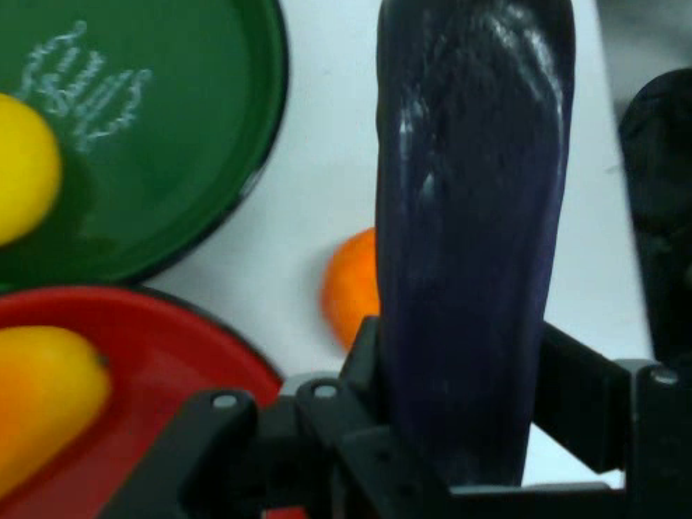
If I'm looking through this camera, how far away is the orange at (350, 286)?
(A) 13.7 in (B) 7.3 in
(A) 13.7 in
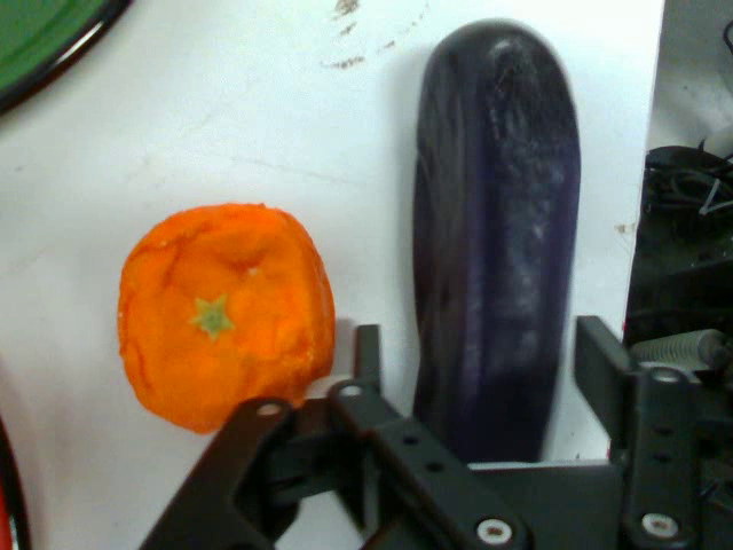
If I'm looking through this camera, how far away is the eggplant at (498, 229)?
(A) 18.0 in (B) 10.8 in (C) 6.5 in (D) 3.9 in
(C) 6.5 in
